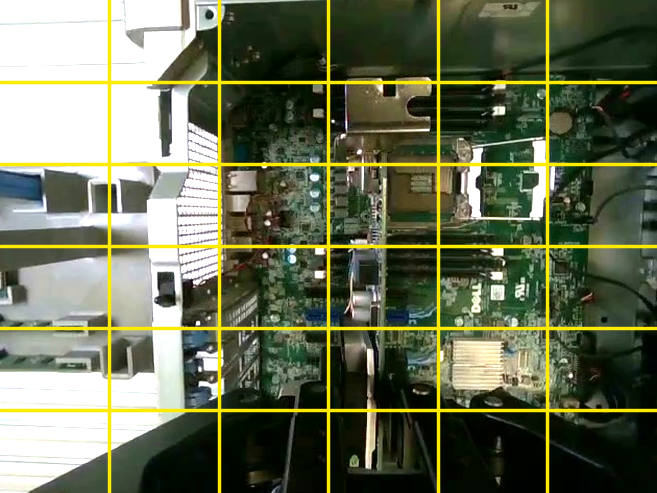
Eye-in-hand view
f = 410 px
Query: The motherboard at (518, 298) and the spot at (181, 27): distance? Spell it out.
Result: Thirty-two centimetres
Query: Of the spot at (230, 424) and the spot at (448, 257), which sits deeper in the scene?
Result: The spot at (448, 257)
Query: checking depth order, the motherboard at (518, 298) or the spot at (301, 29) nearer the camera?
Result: The spot at (301, 29)
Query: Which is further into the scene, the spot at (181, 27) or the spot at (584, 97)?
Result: The spot at (584, 97)
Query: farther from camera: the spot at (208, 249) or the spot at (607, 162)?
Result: The spot at (607, 162)
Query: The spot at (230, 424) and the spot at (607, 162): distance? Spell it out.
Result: Thirty-eight centimetres
